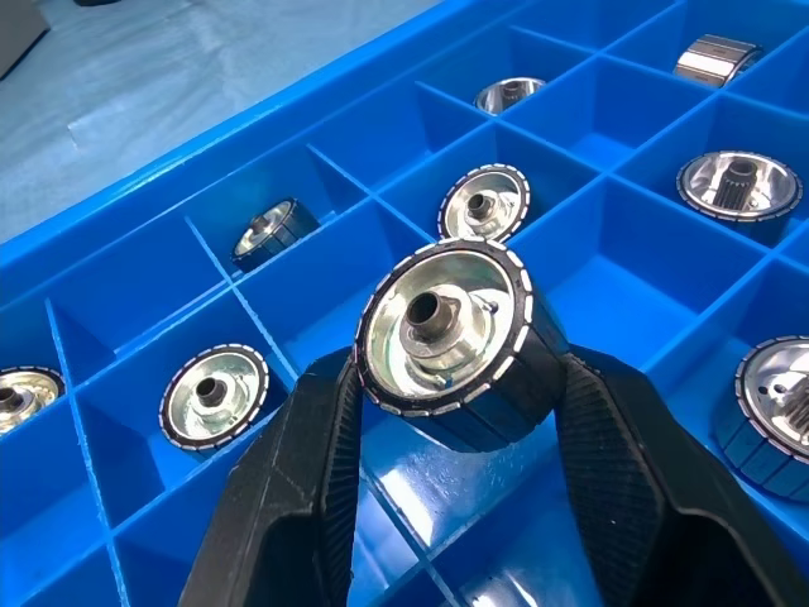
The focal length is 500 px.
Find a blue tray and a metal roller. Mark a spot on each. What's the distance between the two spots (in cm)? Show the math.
Blue tray: pixel (124, 285), depth ≈ 18.3 cm
Metal roller: pixel (459, 347), depth ≈ 8.0 cm
Gap in the image plane ≈ 11.1 cm
Depth gap = 18.3 - 8.0 = 10.3 cm
Distance = sqrt(gap in the image plane^2 + depth gap^2) = sqrt(11.1^2 + 10.3^2) = 15.1 cm
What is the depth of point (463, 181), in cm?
18.2
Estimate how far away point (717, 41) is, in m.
0.187
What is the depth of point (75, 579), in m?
0.112
